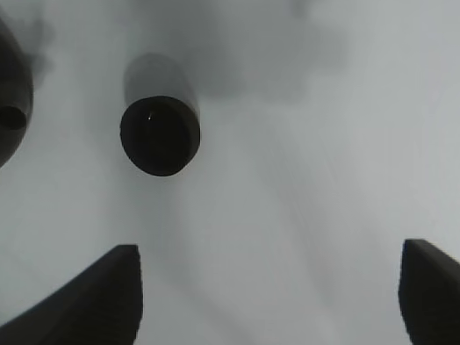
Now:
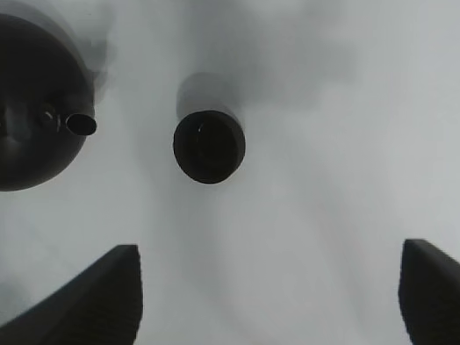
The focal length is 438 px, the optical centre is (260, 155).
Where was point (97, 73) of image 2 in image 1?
[33, 57]
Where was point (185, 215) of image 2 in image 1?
[140, 209]
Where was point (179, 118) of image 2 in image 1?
[126, 105]
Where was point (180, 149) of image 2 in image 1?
[128, 140]
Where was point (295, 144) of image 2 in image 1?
[253, 131]
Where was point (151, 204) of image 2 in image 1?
[102, 198]
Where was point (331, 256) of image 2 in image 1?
[294, 247]
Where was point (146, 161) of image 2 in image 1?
[94, 153]
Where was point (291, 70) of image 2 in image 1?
[247, 51]
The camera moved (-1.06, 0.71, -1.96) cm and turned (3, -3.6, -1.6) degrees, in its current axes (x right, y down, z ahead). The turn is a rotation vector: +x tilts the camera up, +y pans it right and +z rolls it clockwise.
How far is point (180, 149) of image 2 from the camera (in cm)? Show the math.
Same point in image 1: (128, 140)
Lens distortion: small
With the camera's turn undone = (128, 140) rotated by (-3, 3.6, 1.6) degrees = (158, 160)
Shift in x = 158 - 180 = -22 px
Pixels from centre = 158 - 260 = -102 px
Depth = (focal length × move right - pixels from centre × move ahead) / shift = (438 × (-1.06) - (-102) × (-1.96)) / (-22) = (-464.28 - 199.92) / (-22) = -664.2 / (-22) = 30.2 cm
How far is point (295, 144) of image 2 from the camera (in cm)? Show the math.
Same point in image 1: (253, 131)
Lens distortion: small
With the camera's turn undone = (253, 131) rotated by (-3, 3.6, 1.6) degrees = (281, 154)
Shift in x = 281 - 295 = -14 px
Pixels from centre = 281 - 260 = 21 px
Depth = (focal length × move right - pixels from centre × move ahead) / shift = (438 × (-1.06) - 21 × (-1.96)) / (-14) = (-464.28 - (-41.16)) / (-14) = -423.12 / (-14) = 30.2 cm
